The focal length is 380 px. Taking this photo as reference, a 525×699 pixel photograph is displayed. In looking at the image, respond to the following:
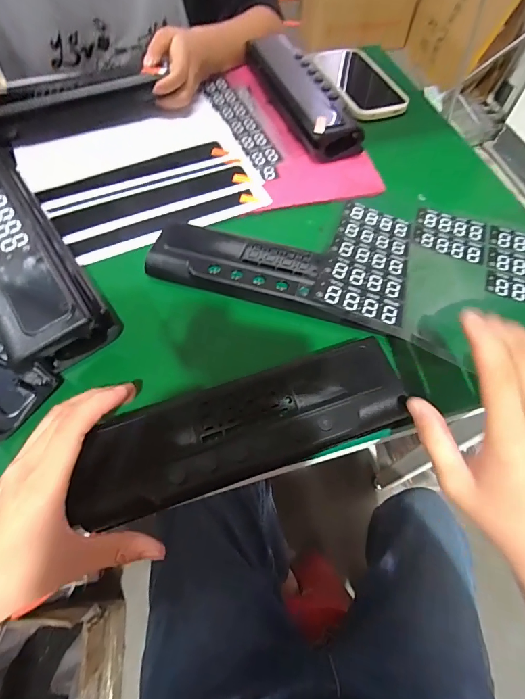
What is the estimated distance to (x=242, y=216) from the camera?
420 millimetres

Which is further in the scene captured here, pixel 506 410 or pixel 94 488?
pixel 94 488

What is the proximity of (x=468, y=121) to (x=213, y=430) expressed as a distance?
2.066 meters

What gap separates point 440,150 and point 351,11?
6.297ft

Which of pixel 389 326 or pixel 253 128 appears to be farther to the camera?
pixel 253 128

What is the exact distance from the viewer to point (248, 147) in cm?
46.7

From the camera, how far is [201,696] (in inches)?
14.36

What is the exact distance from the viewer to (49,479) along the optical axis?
0.729ft

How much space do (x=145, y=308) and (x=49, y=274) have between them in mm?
88

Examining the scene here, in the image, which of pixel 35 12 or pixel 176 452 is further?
pixel 35 12

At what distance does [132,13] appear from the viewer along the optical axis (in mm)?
545

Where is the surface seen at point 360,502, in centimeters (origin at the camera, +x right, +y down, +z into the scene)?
(27.1, 42.2, 104.5)

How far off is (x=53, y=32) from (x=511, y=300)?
0.687 metres

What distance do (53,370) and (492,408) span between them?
0.323 meters

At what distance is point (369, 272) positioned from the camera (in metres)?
0.351

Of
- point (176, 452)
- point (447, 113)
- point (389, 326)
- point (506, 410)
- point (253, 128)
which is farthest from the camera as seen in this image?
point (447, 113)

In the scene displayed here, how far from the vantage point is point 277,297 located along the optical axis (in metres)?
0.347

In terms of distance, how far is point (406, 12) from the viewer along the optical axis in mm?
1933

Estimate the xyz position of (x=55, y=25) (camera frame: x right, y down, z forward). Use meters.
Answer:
(-0.288, -0.451, 0.527)

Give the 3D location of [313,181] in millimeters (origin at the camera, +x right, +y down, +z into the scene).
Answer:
(60, -196, 443)

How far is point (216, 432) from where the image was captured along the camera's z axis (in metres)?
0.273

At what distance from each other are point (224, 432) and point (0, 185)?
0.292 metres

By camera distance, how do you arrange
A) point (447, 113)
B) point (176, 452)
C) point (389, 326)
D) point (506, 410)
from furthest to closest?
point (447, 113) > point (389, 326) > point (176, 452) > point (506, 410)
